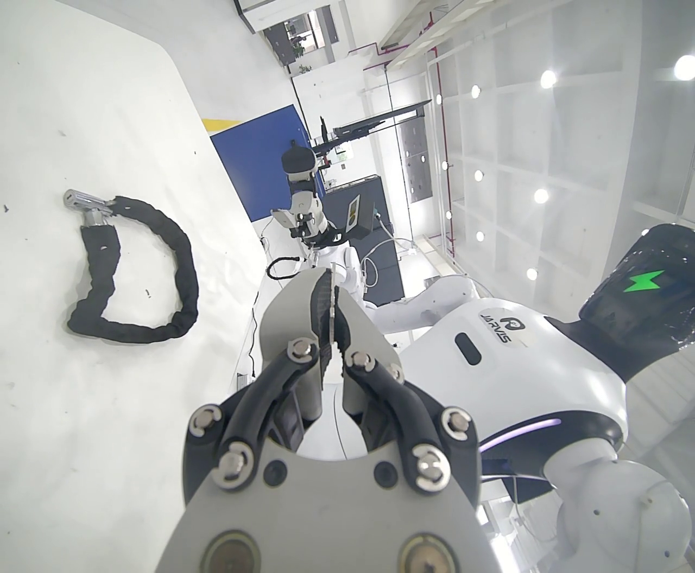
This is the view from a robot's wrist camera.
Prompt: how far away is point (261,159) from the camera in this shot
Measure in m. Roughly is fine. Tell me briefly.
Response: I'd say 1.13 meters.

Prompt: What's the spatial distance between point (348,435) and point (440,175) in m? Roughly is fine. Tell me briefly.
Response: About 7.14 meters, straight-line.

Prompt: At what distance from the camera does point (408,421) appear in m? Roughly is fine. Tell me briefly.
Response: 0.07 meters.

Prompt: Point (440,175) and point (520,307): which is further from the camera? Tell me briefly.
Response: My answer is point (440,175).

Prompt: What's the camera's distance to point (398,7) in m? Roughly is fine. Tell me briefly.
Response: 5.13 meters.

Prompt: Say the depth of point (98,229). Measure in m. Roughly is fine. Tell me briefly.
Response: Maybe 0.28 meters.

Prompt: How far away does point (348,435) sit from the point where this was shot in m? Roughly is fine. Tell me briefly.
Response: Around 0.45 meters.

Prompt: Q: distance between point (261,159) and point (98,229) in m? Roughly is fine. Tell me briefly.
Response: Close to 1.00 meters.

